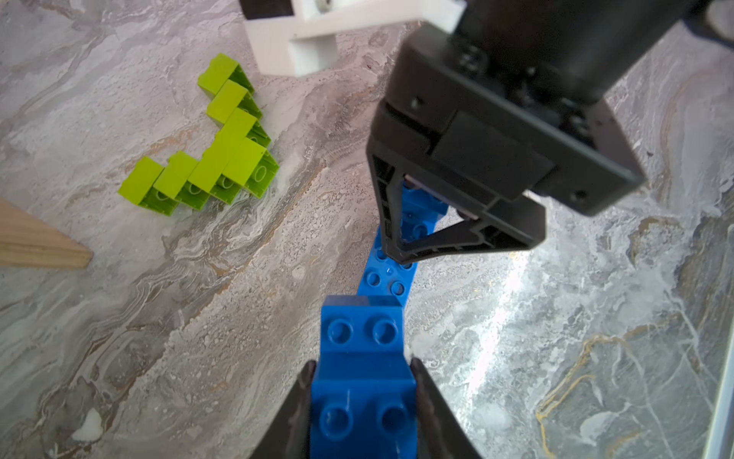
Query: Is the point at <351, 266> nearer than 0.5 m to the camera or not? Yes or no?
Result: Yes
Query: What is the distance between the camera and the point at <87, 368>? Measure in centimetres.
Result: 19.2 cm
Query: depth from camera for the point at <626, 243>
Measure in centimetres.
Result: 20.7 cm
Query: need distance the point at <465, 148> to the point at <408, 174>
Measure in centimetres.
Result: 2.0 cm
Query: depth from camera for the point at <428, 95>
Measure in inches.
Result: 2.5 in
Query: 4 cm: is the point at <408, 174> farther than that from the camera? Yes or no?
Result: Yes
